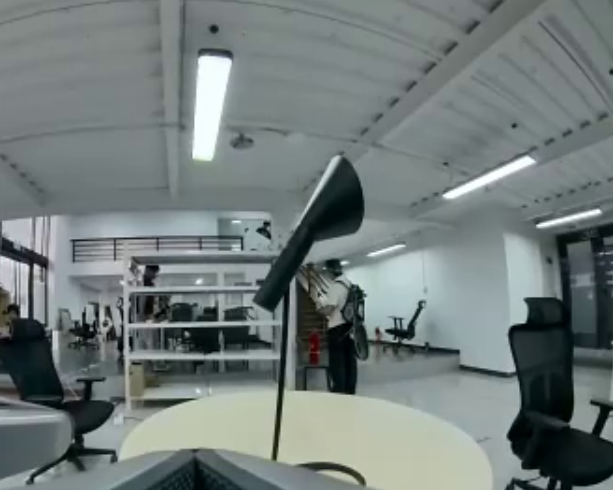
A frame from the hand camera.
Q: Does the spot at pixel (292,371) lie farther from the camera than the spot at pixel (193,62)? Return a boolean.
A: true
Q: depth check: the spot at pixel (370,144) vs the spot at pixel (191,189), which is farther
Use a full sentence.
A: Comparing the spot at pixel (191,189) and the spot at pixel (370,144), the more distant object is the spot at pixel (191,189).
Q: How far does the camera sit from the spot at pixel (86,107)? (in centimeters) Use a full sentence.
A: From the lens, the spot at pixel (86,107) is about 190 centimeters away.
